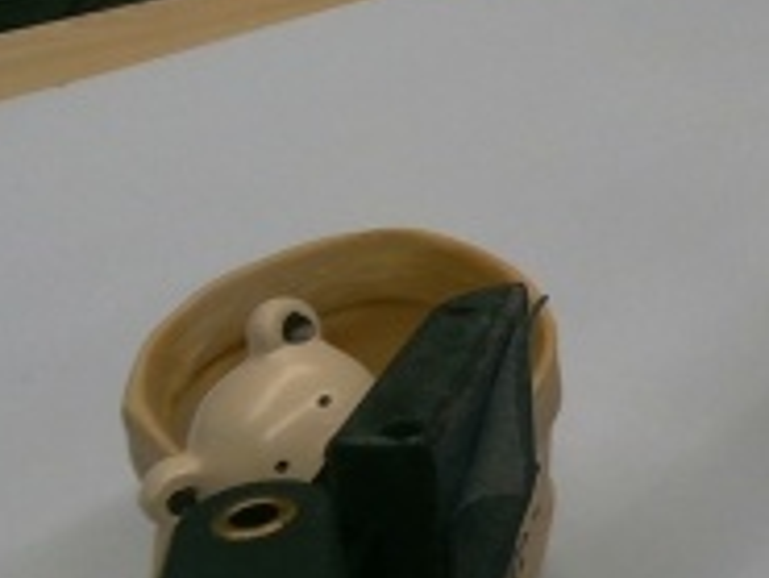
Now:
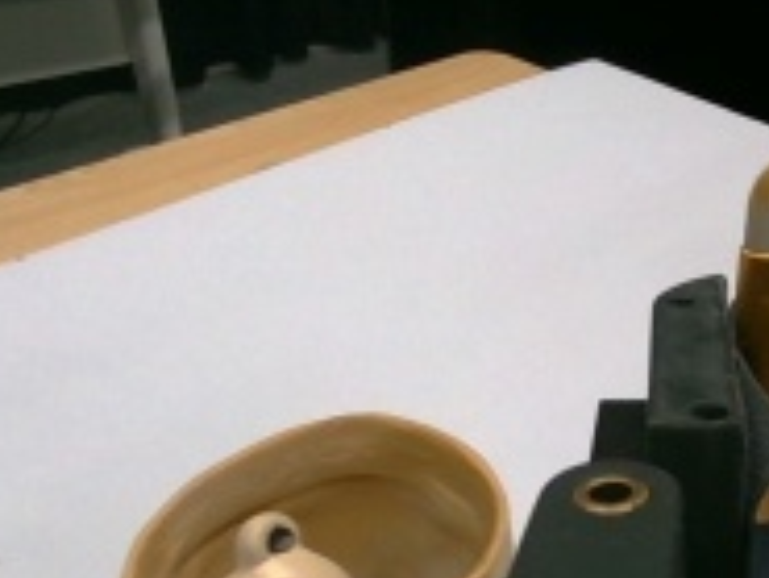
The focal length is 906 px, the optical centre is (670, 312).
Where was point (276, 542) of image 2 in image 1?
[292, 331]
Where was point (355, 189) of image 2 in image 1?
[408, 36]
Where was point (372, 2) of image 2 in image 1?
out of view
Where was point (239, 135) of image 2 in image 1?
out of view
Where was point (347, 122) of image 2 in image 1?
out of view
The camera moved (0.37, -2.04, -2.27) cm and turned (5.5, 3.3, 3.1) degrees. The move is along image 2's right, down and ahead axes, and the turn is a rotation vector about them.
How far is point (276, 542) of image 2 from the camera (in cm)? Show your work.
In image 1: (292, 331)
Lens distortion: small
Corrected for the turn = (292, 331) rotated by (-5.5, -3.3, -3.1) degrees = (230, 443)
Parallax in y = 443 - 542 = -99 px
Pixels from centre = 443 - 312 = 131 px
Depth = (focal length × move down - pixels from centre × move ahead) / parallax = (906 × (-2.04) - 131 × (-2.27)) / (-99) = (-1848.24 - (-297.37)) / (-99) = -1550.87 / (-99) = 15.7 cm
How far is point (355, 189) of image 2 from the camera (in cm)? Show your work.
In image 1: (408, 36)
Lens distortion: small
Corrected for the turn = (408, 36) rotated by (-5.5, -3.3, -3.1) degrees = (345, 140)
Parallax in y = 140 - 189 = -49 px
Pixels from centre = 140 - 312 = -172 px
Depth = (focal length × move down - pixels from centre × move ahead) / parallax = (906 × (-2.04) - (-172) × (-2.27)) / (-49) = (-1848.24 - 390.44) / (-49) = -2238.68 / (-49) = 45.7 cm
